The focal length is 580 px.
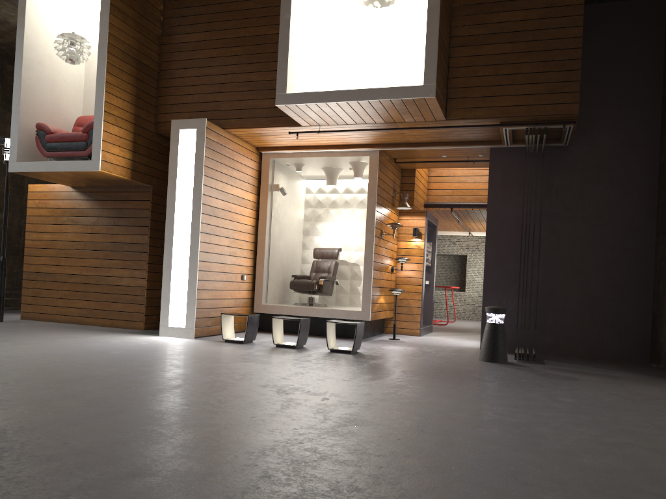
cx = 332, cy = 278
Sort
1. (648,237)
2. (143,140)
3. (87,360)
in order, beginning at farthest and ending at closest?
(143,140)
(648,237)
(87,360)

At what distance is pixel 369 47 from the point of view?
28.4 ft

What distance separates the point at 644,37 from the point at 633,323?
3989 mm

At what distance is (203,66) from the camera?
8.64 meters

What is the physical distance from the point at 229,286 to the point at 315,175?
10.5 ft

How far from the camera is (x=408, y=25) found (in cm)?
846

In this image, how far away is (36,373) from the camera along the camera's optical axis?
185 inches

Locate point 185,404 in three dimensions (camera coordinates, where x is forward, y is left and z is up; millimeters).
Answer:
(3839, 982, -842)

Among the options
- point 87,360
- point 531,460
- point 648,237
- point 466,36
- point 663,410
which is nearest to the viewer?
point 531,460

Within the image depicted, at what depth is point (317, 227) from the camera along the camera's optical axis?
11109 millimetres

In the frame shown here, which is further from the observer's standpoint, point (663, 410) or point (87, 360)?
point (87, 360)

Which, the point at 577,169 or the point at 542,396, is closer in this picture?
the point at 542,396

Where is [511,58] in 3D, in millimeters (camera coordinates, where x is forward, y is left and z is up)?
(7227, -2240, 2764)

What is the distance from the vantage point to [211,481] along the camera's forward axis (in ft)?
7.90

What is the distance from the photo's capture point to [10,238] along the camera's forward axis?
11584mm

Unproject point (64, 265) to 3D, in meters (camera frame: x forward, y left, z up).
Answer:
(9.36, 4.36, 0.21)

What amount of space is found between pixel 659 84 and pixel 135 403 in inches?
314

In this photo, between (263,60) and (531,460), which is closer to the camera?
(531,460)

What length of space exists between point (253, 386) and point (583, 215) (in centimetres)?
581

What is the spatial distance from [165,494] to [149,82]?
7.78m

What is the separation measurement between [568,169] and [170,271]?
5.89 meters

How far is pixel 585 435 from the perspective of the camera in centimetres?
356

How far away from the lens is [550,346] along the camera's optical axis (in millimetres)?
8303
